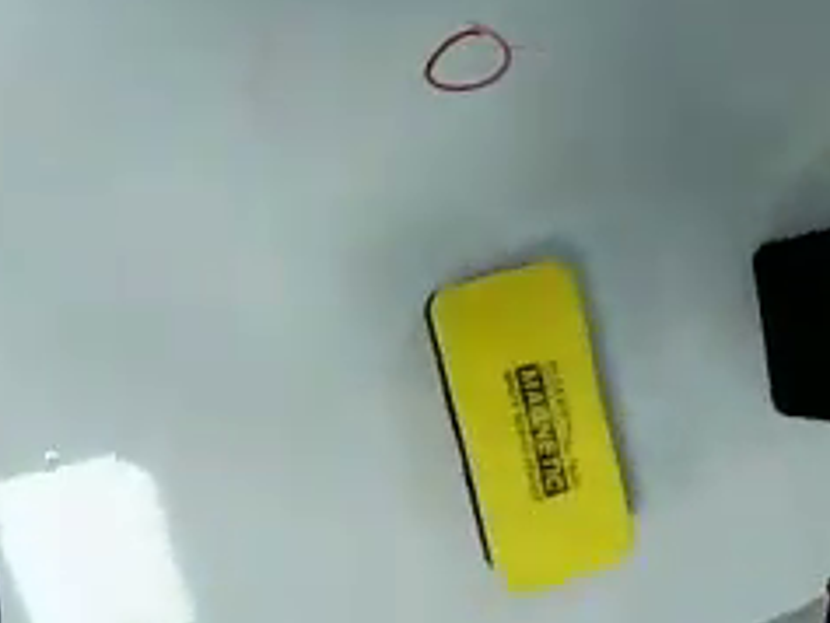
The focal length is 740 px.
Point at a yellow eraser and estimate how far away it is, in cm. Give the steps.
Pixel: (523, 397)
Edge pixels: (460, 444), (604, 411)
Apparent span = sqrt((604 - 460)**2 + (444 - 411)**2) = 148 px
True span ~ 5.0 cm
Depth = focal length * true span / apparent span = 740 * 5.0 / 148 = 25.0 cm
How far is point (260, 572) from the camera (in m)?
0.251
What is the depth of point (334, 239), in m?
0.266
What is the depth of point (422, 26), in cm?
27.8
